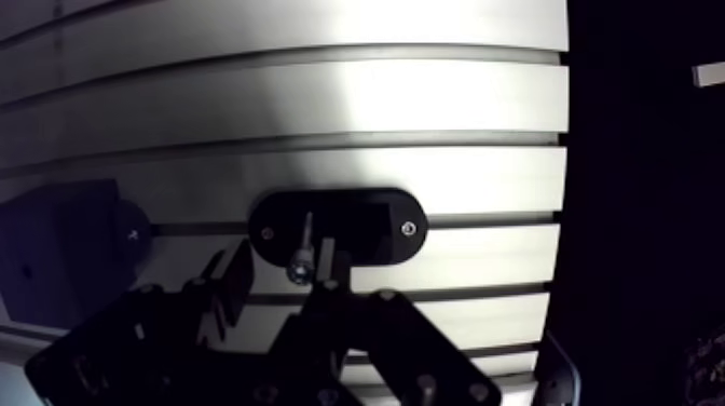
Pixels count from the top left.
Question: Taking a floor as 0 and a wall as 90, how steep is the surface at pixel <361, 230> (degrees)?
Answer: roughly 10 degrees

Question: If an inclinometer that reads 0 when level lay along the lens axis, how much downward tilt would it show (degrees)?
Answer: roughly 74 degrees

